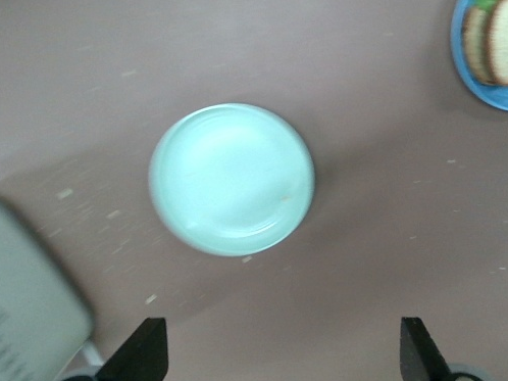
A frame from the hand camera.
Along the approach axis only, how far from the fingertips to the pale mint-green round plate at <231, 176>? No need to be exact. About 36cm
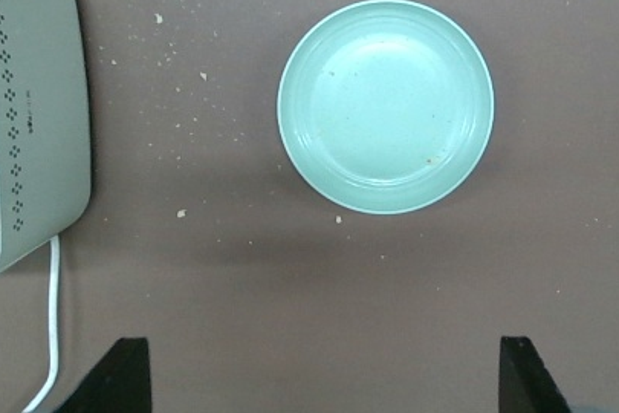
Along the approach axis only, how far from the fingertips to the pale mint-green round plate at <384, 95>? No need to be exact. About 40cm
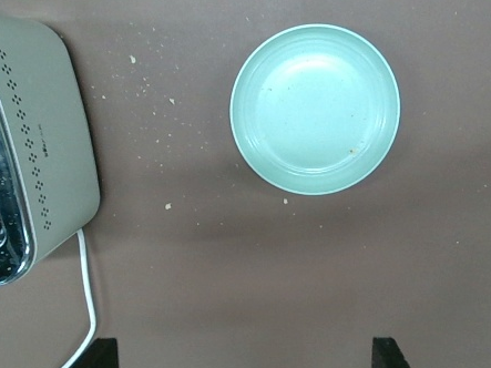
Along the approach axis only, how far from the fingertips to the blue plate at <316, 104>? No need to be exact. About 37cm
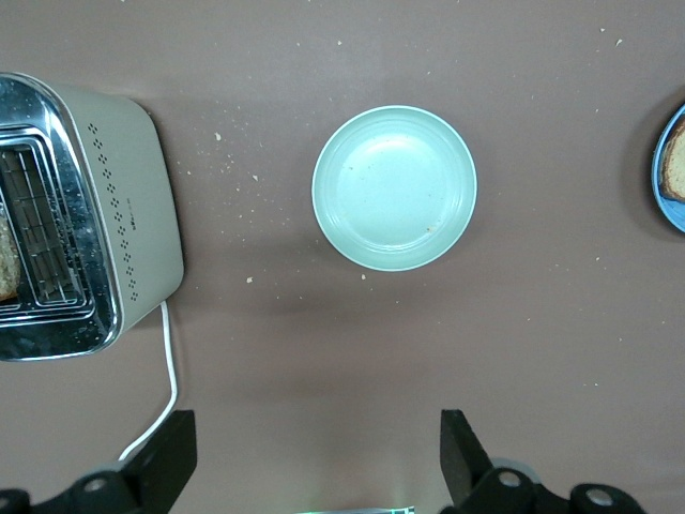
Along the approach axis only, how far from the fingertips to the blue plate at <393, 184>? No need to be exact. About 36cm
